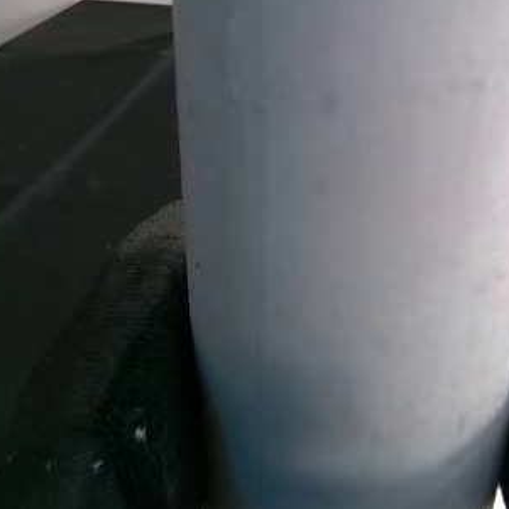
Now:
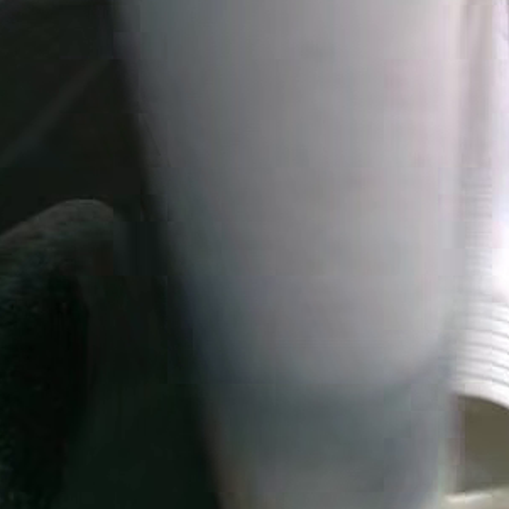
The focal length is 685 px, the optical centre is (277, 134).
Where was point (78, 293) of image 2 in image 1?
on the gripper
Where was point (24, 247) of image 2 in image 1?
on the gripper
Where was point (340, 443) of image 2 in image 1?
out of view
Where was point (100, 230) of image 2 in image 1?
on the gripper
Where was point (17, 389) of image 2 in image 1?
on the gripper
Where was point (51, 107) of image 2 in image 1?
[63, 181]
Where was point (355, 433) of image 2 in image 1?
out of view
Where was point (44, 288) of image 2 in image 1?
on the gripper
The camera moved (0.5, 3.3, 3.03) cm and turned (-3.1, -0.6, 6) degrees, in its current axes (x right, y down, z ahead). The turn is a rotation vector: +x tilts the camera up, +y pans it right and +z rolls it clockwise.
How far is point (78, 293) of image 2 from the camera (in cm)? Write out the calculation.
Match in image 1: it moves with the camera, so can't triangulate
Estimated depth ≈ 8.2 cm
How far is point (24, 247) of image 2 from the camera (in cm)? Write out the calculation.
Match in image 1: it moves with the camera, so can't triangulate
Estimated depth ≈ 8.0 cm
